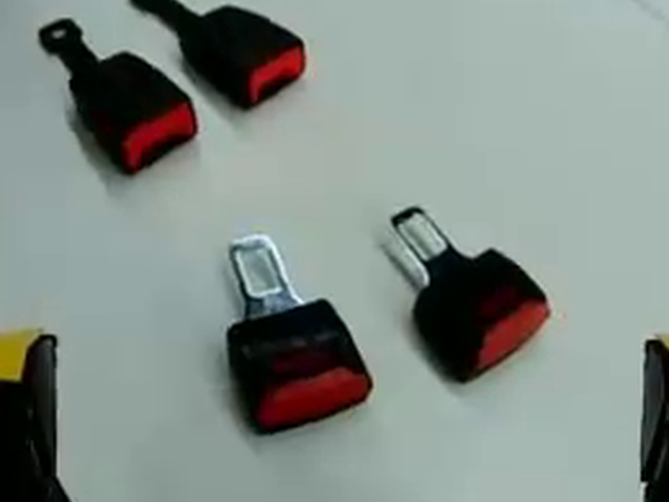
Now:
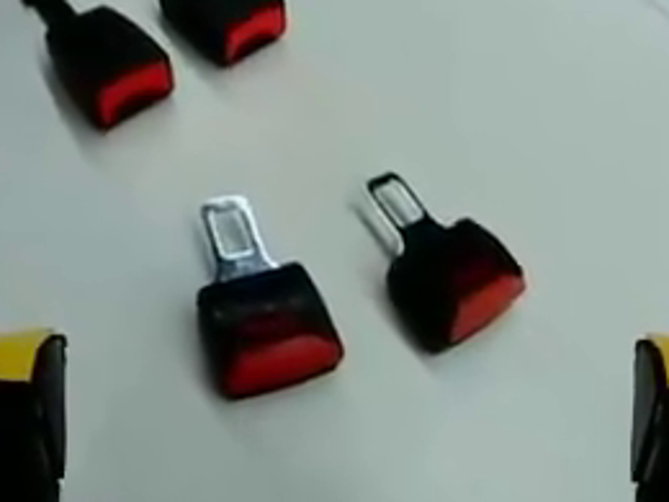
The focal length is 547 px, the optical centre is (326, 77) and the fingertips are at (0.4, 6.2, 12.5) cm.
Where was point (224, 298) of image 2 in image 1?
[253, 335]
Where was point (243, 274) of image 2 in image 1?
[271, 311]
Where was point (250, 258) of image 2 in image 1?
[278, 296]
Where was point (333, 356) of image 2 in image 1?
[362, 388]
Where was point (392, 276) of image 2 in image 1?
[419, 309]
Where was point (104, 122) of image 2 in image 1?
[130, 166]
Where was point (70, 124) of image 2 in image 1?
[97, 169]
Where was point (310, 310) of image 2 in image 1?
[338, 344]
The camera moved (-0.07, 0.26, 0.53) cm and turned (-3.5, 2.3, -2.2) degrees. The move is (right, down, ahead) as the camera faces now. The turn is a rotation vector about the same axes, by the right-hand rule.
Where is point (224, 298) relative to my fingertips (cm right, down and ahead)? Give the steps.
Same point in image 1: (253, 335)
Lens distortion: too large to triangulate
Depth by eye ≈ 19.8 cm
Right of the camera ≈ -4.0 cm
Down from the camera ≈ 8.6 cm
From the fingertips = (right, down, depth) − fingertips = (-4.0, 8.6, 19.8) − (0.4, 6.2, 12.5) = (-4.4, 2.4, 7.3) cm
Between the fingers? no
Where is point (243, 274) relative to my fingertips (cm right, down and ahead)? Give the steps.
Same point in image 1: (271, 311)
Lens distortion: too large to triangulate
Depth by eye ≈ 22.5 cm
Right of the camera ≈ -3.6 cm
Down from the camera ≈ 8.5 cm
From the fingertips = (right, down, depth) − fingertips = (-3.6, 8.5, 22.5) − (0.4, 6.2, 12.5) = (-4.0, 2.3, 10.0) cm
Between the fingers? no
